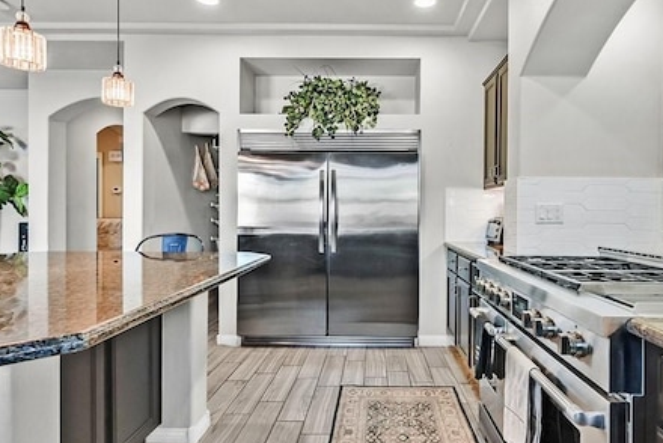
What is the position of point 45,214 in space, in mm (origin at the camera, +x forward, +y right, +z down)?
(5416, -2824, -70)

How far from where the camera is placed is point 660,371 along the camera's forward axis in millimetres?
1131

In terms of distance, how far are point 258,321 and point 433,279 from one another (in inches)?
61.1

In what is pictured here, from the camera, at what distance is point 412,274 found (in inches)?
170

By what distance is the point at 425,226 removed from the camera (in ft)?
14.9

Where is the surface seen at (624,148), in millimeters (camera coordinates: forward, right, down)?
(2973, 1756, -438)

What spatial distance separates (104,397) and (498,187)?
2944mm

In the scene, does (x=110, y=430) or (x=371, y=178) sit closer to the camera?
(x=110, y=430)

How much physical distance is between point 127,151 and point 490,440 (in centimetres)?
391

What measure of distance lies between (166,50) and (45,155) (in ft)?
6.28

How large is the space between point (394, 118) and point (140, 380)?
302 cm

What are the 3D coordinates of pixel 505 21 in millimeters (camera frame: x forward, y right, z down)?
(3977, 1374, -1573)

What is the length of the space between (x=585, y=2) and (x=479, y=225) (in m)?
2.33

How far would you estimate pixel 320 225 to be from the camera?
4322mm

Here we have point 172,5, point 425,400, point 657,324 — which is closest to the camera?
point 657,324

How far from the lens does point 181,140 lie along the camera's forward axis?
5750mm

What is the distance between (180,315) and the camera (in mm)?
2532

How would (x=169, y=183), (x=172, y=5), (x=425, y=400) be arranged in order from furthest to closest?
1. (x=169, y=183)
2. (x=172, y=5)
3. (x=425, y=400)

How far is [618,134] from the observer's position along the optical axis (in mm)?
2971

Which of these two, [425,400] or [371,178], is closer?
[425,400]

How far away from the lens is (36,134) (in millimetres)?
5667

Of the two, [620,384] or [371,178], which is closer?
[620,384]

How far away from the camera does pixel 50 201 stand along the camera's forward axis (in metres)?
5.80
